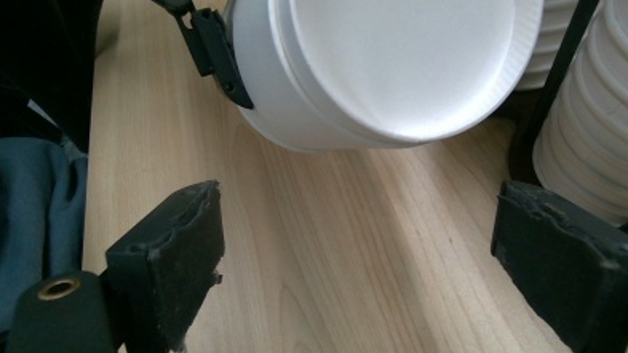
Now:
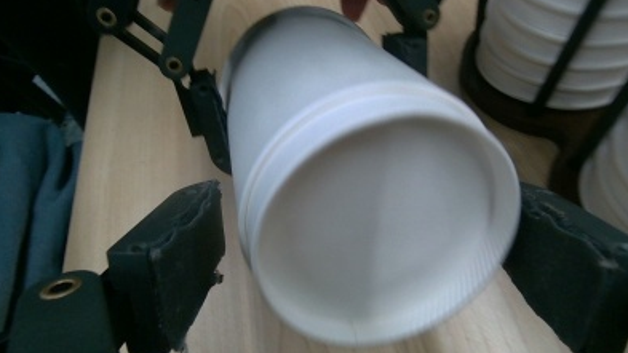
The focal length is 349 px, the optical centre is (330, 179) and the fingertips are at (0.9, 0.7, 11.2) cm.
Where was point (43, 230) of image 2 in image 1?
[60, 236]
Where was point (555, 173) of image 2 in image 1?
[513, 148]
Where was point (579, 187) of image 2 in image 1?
[533, 159]
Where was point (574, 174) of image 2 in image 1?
[529, 149]
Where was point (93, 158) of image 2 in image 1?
[99, 170]
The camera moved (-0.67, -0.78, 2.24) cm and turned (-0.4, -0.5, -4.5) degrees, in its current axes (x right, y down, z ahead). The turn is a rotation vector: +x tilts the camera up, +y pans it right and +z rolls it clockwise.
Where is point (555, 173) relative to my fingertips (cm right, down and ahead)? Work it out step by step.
In image 1: (513, 148)
Lens distortion: small
With the camera's turn undone = (513, 148) rotated by (0.4, 0.5, 4.5) degrees = (519, 160)
Parallax in x = 519 - 555 = -36 px
Pixels from centre = 519 - 330 = 189 px
Depth = (focal length * move right - pixels from centre * move ahead) / parallax = (349 * (-0.67) - 189 * 2.24) / (-36) = (-233.83 - 423.36) / (-36) = -657.19 / (-36) = 18.3 cm
Right of the camera: about 12.0 cm
Down from the camera: about -0.4 cm
Offset = (right, down, depth) - fingertips = (12.0, -0.4, 18.3) - (0.9, 0.7, 11.2) = (11.1, -1.1, 7.1) cm
Between the fingers? no
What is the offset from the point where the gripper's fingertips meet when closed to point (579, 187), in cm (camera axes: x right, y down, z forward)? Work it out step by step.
In image 1: (533, 159)
Lens distortion: small
With the camera's turn undone = (533, 159) rotated by (0.4, 0.5, 4.5) degrees = (538, 173)
Parallax in x = 538 - 579 = -41 px
Pixels from centre = 538 - 330 = 208 px
Depth = (focal length * move right - pixels from centre * move ahead) / parallax = (349 * (-0.67) - 208 * 2.24) / (-41) = (-233.83 - 465.92) / (-41) = -699.75 / (-41) = 17.1 cm
Right of the camera: about 12.4 cm
Down from the camera: about 0.4 cm
Offset = (right, down, depth) - fingertips = (12.4, 0.4, 17.1) - (0.9, 0.7, 11.2) = (11.5, -0.3, 5.9) cm
Between the fingers? no
